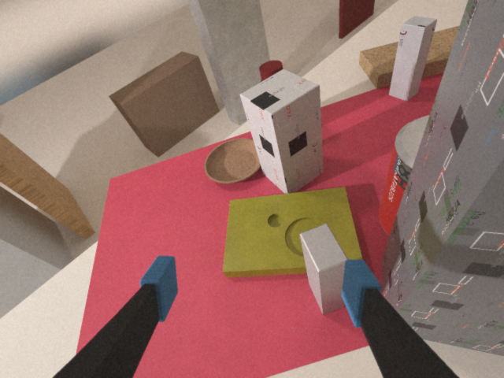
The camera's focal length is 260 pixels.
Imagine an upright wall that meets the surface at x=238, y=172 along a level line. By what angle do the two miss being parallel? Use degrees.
90

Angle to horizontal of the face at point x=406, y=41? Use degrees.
90

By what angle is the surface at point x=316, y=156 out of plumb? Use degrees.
0

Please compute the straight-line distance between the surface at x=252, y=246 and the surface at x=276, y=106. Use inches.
5.7

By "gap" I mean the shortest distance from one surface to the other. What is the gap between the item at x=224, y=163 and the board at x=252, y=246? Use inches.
1.2

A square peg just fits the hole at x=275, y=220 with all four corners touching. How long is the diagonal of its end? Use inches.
0.7

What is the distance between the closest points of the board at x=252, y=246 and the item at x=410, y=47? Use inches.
7.8

